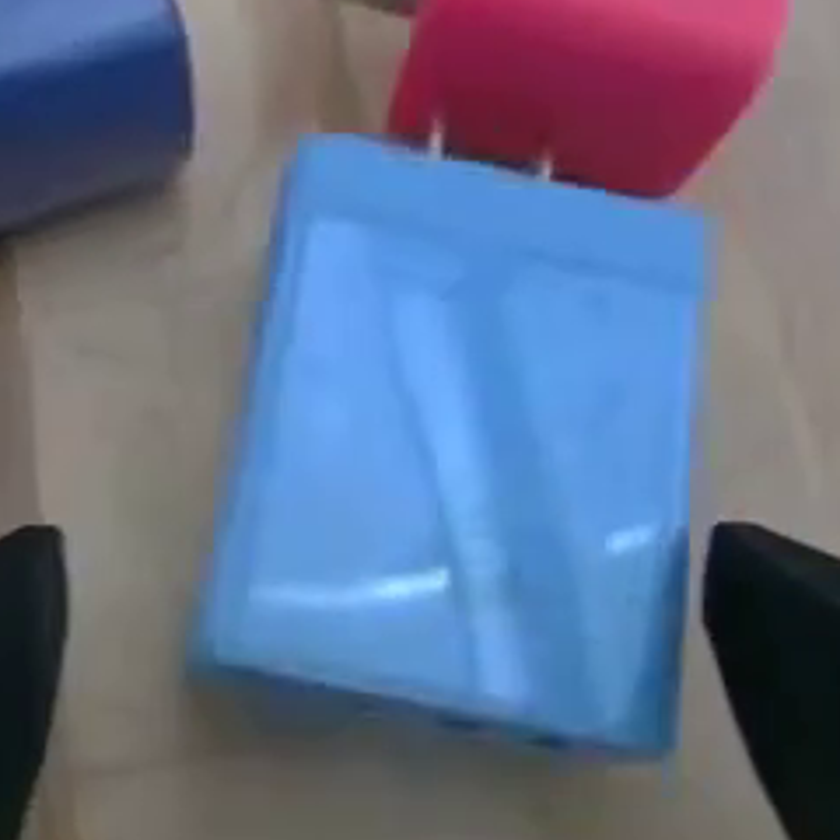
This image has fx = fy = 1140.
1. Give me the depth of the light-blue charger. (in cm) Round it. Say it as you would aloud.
ten centimetres
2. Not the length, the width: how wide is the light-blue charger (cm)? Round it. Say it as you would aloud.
four centimetres
